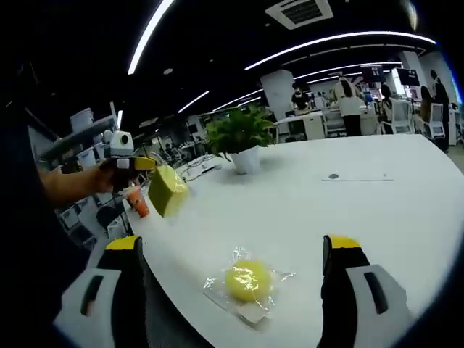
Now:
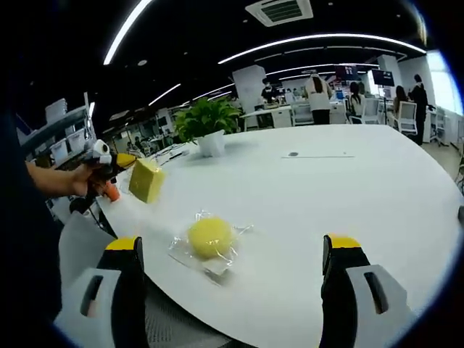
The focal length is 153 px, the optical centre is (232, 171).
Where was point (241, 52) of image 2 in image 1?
[267, 57]
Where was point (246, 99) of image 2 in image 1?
[276, 105]
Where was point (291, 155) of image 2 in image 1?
[330, 177]
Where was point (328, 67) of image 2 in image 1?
[354, 67]
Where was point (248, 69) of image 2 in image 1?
[275, 74]
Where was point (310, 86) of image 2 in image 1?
[339, 90]
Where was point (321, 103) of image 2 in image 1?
[351, 108]
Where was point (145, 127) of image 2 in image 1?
[175, 134]
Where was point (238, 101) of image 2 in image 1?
[269, 108]
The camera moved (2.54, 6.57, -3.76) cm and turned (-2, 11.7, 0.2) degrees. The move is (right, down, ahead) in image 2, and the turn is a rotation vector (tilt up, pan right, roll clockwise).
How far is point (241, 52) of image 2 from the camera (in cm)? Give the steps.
Match in image 1: (267, 57)
Lens distortion: too large to triangulate
Estimated depth ≈ 309.9 cm
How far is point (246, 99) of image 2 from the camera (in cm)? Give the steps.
Match in image 1: (276, 105)
Lens distortion: too large to triangulate
Estimated depth ≈ 508.1 cm
